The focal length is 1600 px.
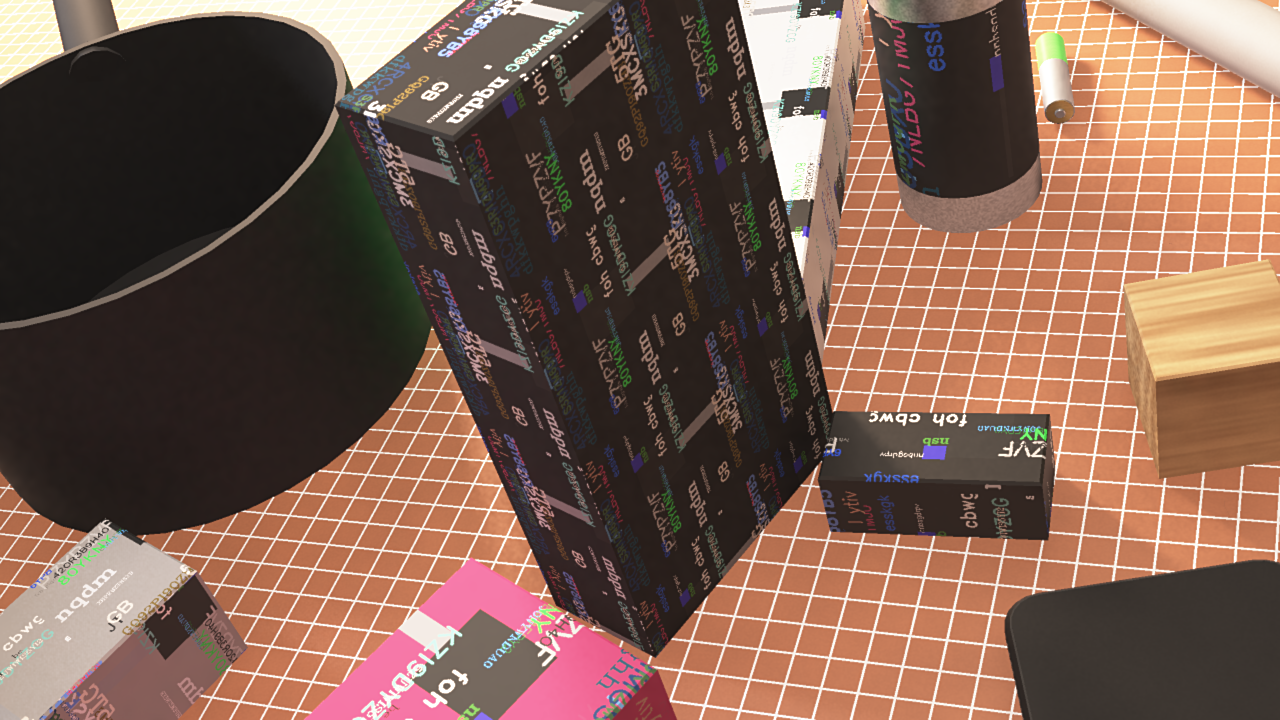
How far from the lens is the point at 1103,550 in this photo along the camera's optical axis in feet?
1.410

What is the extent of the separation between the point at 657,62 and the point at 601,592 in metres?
0.148

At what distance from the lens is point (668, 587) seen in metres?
0.433

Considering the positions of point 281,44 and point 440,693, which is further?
point 281,44

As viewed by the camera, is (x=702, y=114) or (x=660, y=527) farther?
(x=660, y=527)

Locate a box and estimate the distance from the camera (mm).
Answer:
(939, 474), 431 mm

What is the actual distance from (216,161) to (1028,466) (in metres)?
0.349

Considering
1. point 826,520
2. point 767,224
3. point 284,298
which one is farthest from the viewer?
point 284,298

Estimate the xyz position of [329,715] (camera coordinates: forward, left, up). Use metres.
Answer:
(0.349, 0.068, -0.077)

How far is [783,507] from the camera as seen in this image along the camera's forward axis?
468 mm

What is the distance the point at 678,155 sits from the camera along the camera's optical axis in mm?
381

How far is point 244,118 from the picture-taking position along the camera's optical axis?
608 millimetres

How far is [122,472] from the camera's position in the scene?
0.505 meters

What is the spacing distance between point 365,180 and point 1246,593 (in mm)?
294

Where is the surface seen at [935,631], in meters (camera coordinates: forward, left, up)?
(0.424, -0.078, -0.072)

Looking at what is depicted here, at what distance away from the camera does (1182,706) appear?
38.1 centimetres

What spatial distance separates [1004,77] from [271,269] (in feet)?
0.768

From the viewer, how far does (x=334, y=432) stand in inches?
20.75
